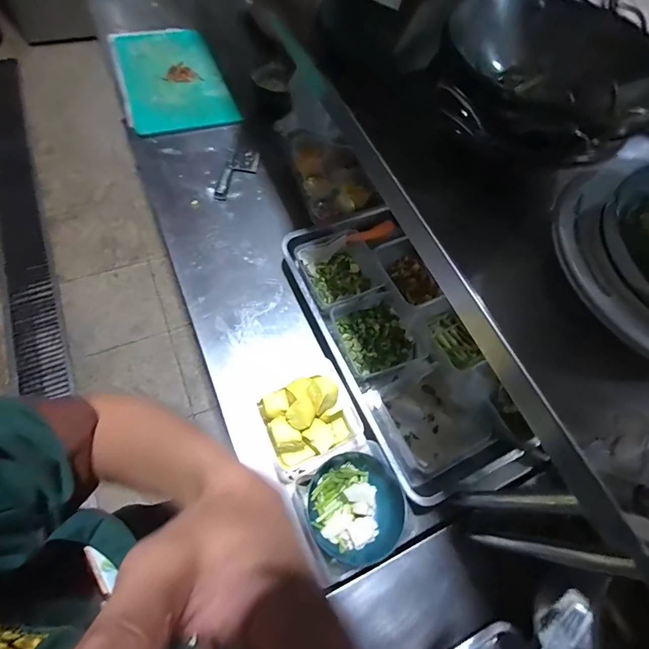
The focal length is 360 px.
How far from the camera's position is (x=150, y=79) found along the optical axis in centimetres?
104.1

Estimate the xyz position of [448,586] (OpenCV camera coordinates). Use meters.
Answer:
(0.203, 0.429, 0.588)

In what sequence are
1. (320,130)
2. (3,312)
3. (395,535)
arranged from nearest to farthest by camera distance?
1. (395,535)
2. (320,130)
3. (3,312)

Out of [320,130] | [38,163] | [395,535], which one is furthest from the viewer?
[38,163]

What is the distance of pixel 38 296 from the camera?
5.307ft

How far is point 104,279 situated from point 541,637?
1863 mm

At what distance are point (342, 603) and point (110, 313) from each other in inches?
58.86

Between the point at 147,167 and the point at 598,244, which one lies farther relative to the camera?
the point at 147,167

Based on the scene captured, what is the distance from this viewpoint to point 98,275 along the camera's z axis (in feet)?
5.42

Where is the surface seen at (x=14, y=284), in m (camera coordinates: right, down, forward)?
(-1.393, -0.181, 1.615)

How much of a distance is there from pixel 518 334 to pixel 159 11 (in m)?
1.88

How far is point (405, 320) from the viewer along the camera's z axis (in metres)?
0.77

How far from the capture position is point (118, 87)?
100.9 cm

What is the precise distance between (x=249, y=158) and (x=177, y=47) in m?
0.48

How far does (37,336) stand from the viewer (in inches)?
61.68

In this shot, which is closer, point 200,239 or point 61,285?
point 200,239

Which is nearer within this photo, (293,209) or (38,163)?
(293,209)

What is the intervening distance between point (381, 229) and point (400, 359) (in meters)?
0.31

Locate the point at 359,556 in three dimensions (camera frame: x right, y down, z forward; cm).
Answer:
(5.3, 35.6, 55.2)

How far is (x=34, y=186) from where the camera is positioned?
1807mm

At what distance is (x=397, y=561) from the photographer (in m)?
0.60

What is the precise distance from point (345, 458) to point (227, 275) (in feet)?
1.52

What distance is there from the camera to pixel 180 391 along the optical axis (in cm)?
147.3
